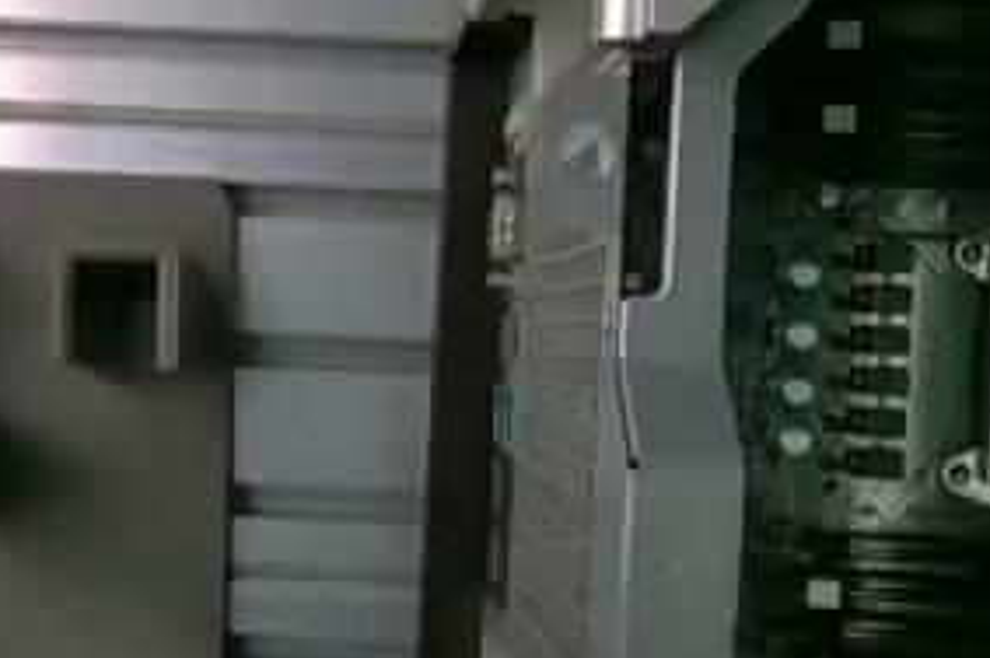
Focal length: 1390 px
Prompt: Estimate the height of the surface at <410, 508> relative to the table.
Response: 0 millimetres

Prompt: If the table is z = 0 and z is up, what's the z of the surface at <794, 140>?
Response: 19 millimetres

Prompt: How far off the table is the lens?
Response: 363 millimetres

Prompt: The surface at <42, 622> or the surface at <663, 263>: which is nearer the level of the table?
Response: the surface at <42, 622>

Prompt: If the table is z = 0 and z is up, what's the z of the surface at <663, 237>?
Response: 149 millimetres

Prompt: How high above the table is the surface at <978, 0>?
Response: 15 millimetres

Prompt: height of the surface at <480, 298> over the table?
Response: 16 millimetres

